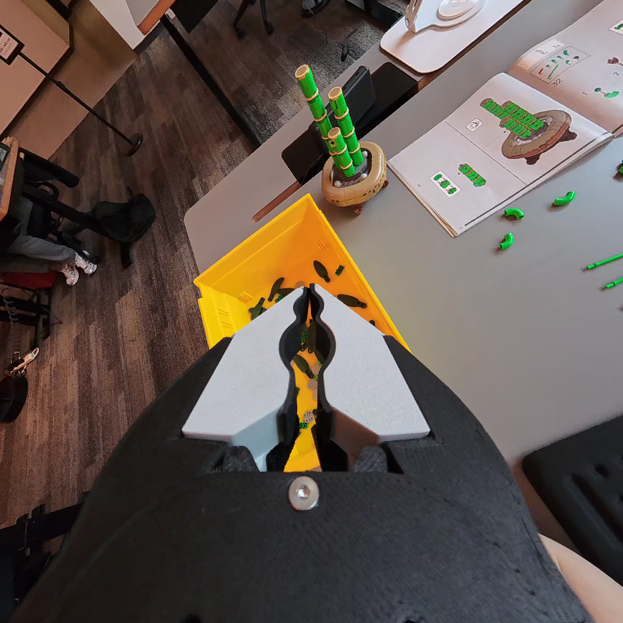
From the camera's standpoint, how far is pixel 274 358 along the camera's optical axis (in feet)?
0.284

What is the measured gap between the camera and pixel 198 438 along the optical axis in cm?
6.4

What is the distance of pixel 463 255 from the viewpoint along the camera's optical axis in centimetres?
33.9

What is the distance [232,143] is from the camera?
186.8cm

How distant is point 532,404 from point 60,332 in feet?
9.788

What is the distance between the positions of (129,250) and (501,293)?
244.0 centimetres

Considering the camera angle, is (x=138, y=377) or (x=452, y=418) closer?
(x=452, y=418)

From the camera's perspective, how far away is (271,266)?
42.1 centimetres

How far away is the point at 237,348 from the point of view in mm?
91

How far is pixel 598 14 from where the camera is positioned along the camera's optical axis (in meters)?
0.346

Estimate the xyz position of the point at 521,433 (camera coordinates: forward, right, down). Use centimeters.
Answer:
(26.8, 21.5, 12.6)

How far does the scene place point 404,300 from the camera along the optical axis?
355 millimetres

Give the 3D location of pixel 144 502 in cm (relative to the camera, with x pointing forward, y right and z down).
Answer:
(5.2, -3.3, 3.8)

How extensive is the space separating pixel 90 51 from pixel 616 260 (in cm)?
599.1

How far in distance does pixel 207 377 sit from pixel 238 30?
3.191m

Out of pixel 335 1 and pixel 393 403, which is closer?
pixel 393 403

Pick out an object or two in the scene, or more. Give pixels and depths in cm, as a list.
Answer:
- open instruction booklet (499,152): 35.2 cm
